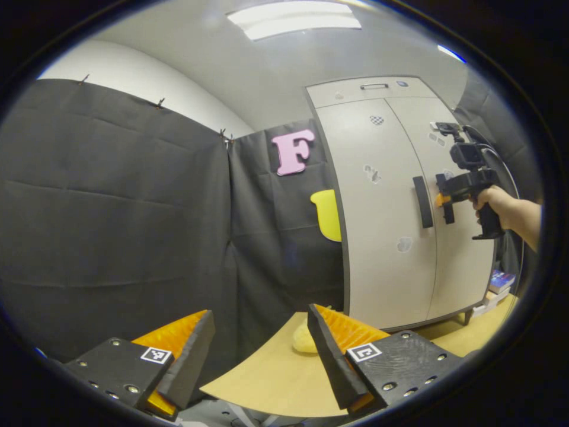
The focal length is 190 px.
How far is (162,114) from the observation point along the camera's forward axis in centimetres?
79.1

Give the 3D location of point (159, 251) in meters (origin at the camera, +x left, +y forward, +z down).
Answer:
(0.542, 0.687, 0.190)

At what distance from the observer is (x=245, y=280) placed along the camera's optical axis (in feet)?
3.85

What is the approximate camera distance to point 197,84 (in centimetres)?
163.8

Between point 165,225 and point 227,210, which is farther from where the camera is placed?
point 227,210

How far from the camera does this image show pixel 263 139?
1.35 metres

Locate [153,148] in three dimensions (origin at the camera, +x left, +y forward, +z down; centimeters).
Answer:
(63.5, 72.8, -37.8)

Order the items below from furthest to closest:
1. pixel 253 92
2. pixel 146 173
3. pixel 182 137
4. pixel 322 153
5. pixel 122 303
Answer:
pixel 253 92 → pixel 322 153 → pixel 182 137 → pixel 146 173 → pixel 122 303

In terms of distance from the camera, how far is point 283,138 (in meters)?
1.31

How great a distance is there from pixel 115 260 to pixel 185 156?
2.455ft

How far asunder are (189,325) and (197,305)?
2.966 ft

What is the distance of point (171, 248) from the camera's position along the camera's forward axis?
750 mm

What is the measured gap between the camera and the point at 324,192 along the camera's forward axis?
113.8 cm

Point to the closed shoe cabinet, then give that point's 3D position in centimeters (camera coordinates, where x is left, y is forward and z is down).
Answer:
(390, 201), at (-30.6, 48.6, -3.8)

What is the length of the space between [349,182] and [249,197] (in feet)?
2.72

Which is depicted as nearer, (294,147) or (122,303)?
(122,303)

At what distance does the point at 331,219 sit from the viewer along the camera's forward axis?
3.588 feet

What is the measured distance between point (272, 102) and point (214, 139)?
62.93 inches
